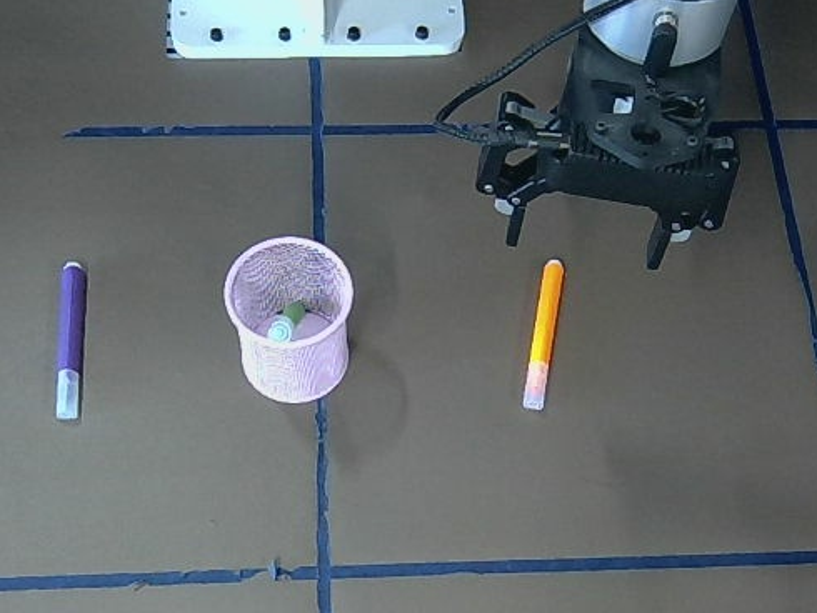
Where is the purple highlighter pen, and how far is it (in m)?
(72, 333), 0.894 m
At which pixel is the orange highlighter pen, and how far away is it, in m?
(551, 292), 0.931 m
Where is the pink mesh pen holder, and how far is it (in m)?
(290, 297), 0.901 m
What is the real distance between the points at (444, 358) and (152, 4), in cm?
44.5
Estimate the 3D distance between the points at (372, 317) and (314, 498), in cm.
16.5
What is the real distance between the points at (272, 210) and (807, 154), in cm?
47.2
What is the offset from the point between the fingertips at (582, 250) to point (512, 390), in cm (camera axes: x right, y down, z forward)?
-3.1, 8.5, 15.1
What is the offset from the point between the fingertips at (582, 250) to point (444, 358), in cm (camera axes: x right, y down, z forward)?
-8.4, 5.9, 16.2
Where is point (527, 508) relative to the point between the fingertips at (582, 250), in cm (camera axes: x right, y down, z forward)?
-2.3, 17.5, 11.6
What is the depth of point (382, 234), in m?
0.957
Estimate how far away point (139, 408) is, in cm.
88.2
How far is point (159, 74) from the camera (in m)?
1.014
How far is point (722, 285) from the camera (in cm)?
95.6
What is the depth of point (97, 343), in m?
0.899
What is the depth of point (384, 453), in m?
0.877
